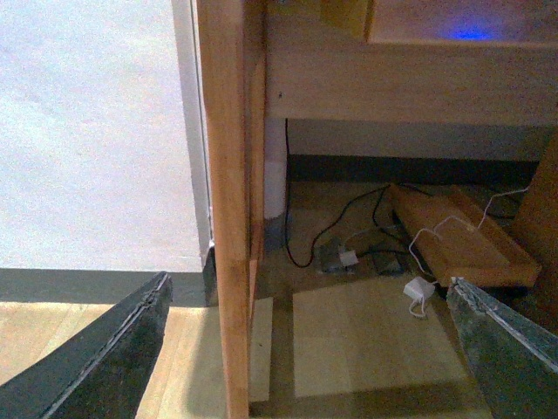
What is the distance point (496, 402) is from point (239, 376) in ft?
1.606

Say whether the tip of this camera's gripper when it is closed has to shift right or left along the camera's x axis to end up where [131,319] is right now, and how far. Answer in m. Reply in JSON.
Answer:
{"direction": "left", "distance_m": 0.042}

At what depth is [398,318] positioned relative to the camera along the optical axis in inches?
35.46

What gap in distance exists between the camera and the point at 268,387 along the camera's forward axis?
2.371 ft

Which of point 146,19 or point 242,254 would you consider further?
point 146,19

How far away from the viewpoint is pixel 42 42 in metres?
0.543

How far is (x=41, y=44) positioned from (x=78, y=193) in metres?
0.266

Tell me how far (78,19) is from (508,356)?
663 millimetres

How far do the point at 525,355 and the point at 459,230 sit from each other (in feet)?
3.369

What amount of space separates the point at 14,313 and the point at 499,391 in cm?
108.1

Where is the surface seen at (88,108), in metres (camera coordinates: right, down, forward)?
(-0.330, -0.183, 0.598)

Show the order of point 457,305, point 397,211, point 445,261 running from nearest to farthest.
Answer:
point 457,305 → point 445,261 → point 397,211

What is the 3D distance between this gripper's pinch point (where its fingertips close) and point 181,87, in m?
0.570

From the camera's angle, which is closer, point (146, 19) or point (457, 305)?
point (457, 305)

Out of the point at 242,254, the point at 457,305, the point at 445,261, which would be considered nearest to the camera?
the point at 457,305

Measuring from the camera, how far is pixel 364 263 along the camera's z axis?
43.66 inches

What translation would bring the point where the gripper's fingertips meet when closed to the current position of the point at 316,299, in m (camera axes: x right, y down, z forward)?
(0.096, 0.213, 0.856)

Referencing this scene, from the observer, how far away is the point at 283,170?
82.2 centimetres

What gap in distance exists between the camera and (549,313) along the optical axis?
0.833 meters

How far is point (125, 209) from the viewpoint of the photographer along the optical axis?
27.79 inches

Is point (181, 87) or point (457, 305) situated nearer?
point (457, 305)

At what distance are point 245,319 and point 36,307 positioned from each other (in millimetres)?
714

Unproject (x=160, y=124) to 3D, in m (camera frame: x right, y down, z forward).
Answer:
(-0.210, -0.160, 0.617)

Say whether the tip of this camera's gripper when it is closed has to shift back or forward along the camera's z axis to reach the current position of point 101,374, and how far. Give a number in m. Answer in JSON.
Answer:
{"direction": "back", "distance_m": 0.033}

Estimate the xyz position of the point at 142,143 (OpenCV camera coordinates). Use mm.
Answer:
(-249, -130, 634)

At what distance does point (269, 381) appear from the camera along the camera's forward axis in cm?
73.5

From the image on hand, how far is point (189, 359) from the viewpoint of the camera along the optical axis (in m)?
0.815
